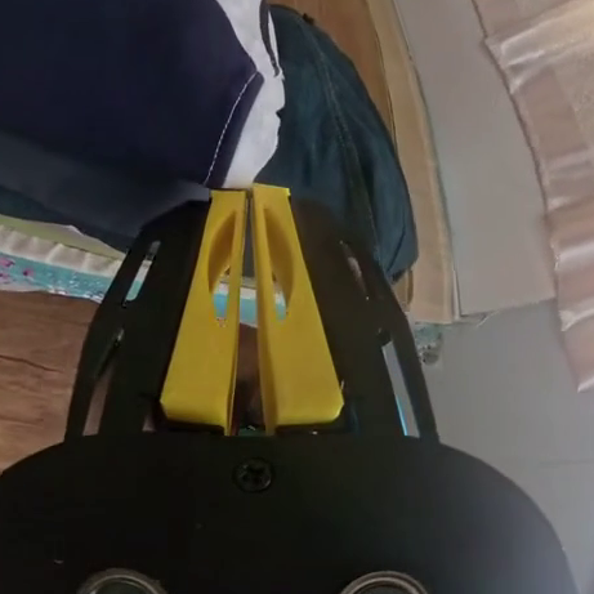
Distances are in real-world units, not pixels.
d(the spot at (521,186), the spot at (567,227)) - 18.5 cm
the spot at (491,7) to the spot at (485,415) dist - 141.1 cm
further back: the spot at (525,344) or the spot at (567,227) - the spot at (525,344)
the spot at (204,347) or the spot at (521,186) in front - the spot at (204,347)
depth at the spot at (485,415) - 118.3 cm
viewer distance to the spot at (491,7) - 91.2 cm
